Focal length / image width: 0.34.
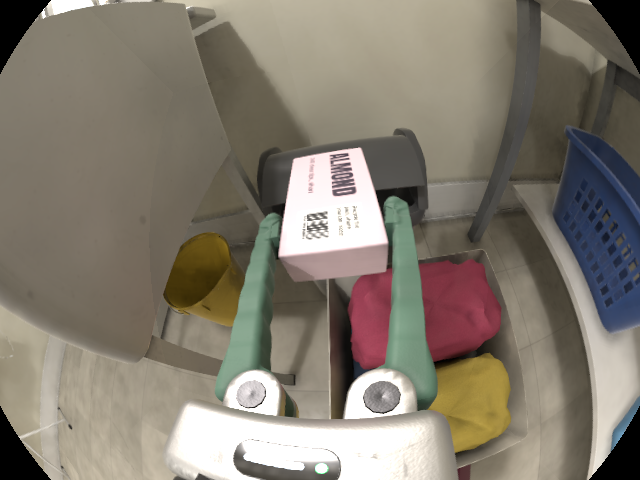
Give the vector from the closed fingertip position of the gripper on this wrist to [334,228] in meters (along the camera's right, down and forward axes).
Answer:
(-0.002, 0.009, -0.033)

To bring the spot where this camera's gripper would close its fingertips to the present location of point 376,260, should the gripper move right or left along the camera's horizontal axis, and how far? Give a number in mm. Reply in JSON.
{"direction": "right", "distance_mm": 26}

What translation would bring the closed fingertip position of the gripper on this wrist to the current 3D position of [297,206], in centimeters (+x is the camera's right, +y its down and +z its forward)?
(-2.8, -0.8, -1.2)

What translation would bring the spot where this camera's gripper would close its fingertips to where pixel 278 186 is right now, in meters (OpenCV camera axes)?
(-0.078, -0.070, 0.169)

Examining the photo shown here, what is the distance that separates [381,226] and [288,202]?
0.074m

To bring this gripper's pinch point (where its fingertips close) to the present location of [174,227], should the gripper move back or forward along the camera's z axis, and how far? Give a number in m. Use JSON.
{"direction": "forward", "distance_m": 0.068}

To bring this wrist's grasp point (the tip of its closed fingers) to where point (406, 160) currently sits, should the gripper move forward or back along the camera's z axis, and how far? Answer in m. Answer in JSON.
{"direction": "forward", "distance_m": 0.138}

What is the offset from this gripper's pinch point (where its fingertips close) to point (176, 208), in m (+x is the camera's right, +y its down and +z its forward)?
(-0.203, -0.025, 0.073)

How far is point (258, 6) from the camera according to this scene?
10.82 inches

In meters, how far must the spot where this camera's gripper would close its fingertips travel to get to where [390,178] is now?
0.185

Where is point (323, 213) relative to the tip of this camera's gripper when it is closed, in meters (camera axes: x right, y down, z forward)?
(-0.009, -0.002, -0.022)

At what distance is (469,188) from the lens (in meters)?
0.684

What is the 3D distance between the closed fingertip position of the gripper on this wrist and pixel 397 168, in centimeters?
20.0

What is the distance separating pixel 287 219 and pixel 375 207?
62 millimetres

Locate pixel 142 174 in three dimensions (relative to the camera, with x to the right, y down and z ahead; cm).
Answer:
(-20.2, -7.5, 18.1)

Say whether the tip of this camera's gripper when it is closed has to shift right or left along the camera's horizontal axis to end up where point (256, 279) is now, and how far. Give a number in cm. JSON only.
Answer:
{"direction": "left", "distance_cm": 4.3}

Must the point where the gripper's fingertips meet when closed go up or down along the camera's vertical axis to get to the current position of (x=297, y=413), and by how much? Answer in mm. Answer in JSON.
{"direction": "down", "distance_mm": 73}

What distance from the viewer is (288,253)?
13.5 cm

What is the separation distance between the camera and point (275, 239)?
0.142 m

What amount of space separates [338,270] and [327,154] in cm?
11.7
